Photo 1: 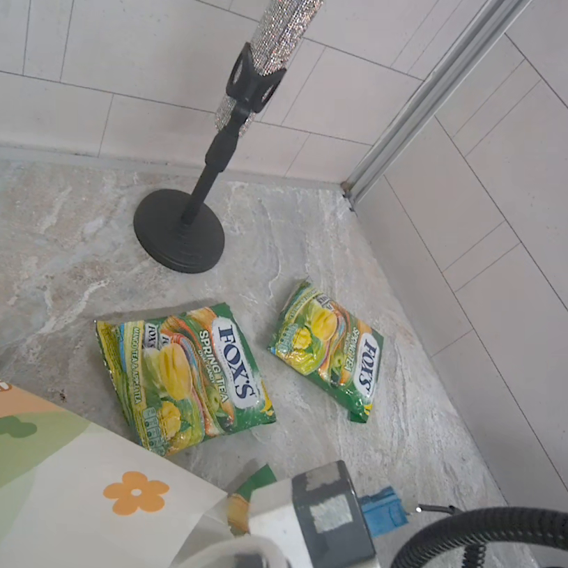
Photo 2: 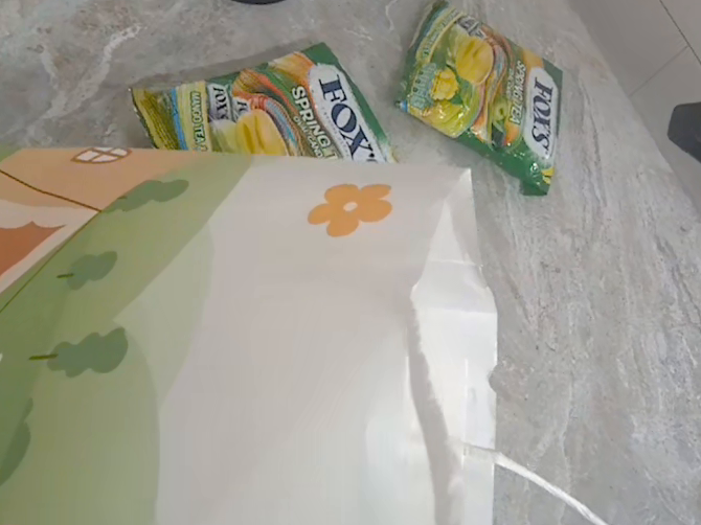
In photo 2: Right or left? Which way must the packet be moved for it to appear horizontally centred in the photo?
left
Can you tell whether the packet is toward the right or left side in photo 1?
left
